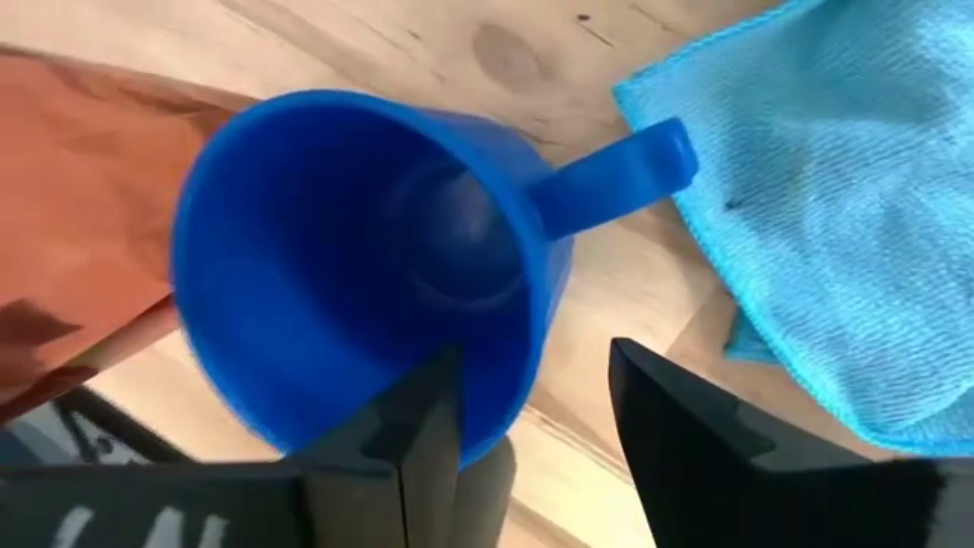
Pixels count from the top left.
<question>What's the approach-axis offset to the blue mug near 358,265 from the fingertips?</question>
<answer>6.3 cm forward.</answer>
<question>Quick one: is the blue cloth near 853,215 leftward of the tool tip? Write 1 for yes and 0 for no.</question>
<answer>0</answer>
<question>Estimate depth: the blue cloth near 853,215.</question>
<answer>Roughly 14.7 cm.</answer>
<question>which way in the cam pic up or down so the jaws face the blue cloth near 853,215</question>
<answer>Up, toward the blue cloth near 853,215.</answer>
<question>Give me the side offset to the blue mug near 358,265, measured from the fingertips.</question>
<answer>Should be 5.8 cm left.</answer>
